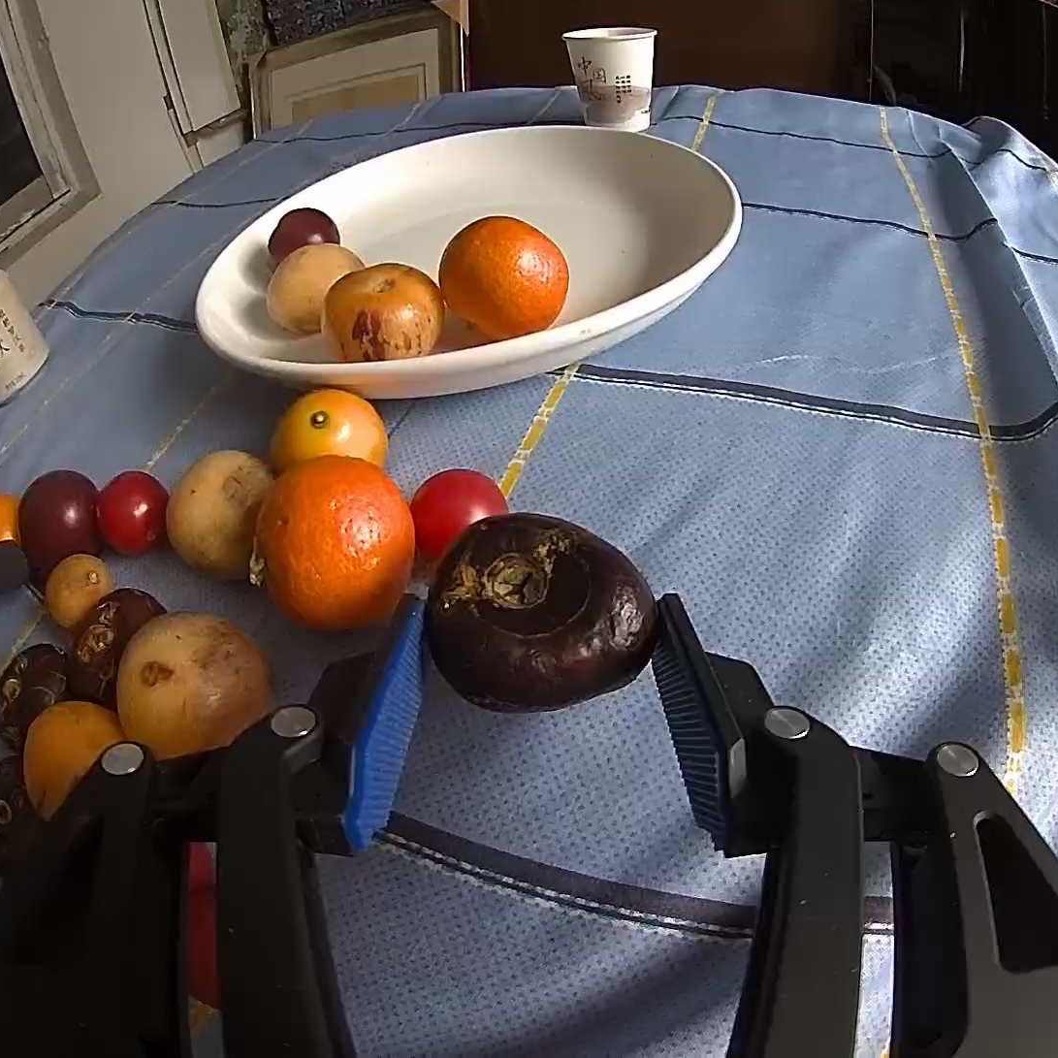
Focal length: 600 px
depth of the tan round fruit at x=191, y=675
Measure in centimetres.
11.5 centimetres

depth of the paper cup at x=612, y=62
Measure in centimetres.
37.4 centimetres

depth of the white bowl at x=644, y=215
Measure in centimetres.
28.8 centimetres

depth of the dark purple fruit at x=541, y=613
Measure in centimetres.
11.1 centimetres

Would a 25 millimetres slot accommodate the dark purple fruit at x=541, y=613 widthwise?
No

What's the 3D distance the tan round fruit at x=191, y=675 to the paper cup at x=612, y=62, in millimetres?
452 millimetres

